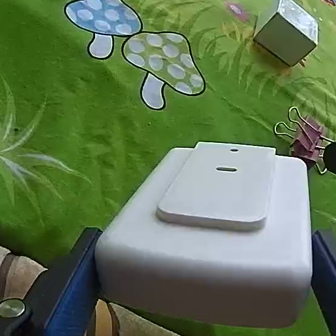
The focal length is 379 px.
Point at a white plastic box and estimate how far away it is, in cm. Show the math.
Position in the image: (212, 231)
Opposite edges: (110, 223), (310, 243)
Span in the image = √((310 - 110)² + (243 - 223)²) = 201 px
Actual span ≈ 5.7 cm
Depth = focal length · actual span / span in the image = 379 · 5.7 / 201 = 10.7 cm
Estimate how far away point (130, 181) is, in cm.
19.0
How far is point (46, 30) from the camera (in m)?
0.20
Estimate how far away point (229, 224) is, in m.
0.10
